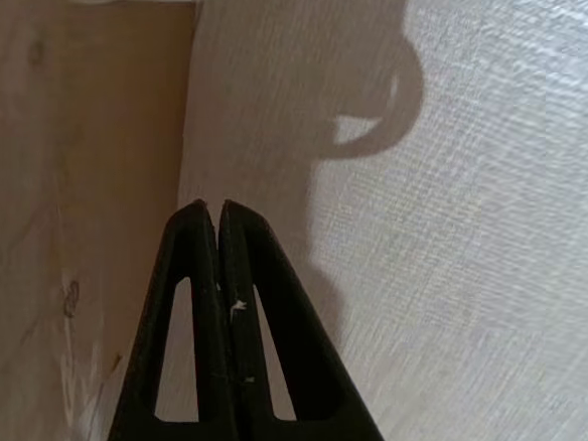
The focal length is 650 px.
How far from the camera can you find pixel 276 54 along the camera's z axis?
0.797 feet

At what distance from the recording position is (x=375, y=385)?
31.3 centimetres

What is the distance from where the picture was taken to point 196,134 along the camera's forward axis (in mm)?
259

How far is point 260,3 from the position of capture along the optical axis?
0.23 metres

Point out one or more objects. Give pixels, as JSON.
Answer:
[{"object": "box wall", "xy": [79, 131]}]

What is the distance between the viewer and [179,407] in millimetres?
304
